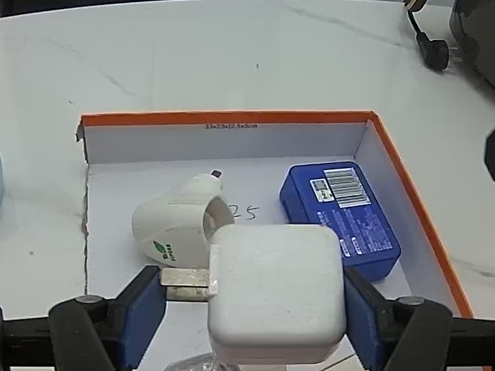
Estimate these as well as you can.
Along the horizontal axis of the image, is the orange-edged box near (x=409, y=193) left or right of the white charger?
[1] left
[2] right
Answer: [2]
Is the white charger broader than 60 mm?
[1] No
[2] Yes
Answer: [1]
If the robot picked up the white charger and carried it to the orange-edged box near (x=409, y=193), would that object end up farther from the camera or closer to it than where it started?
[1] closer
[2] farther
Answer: [2]
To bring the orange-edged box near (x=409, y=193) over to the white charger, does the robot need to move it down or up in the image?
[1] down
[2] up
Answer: [1]
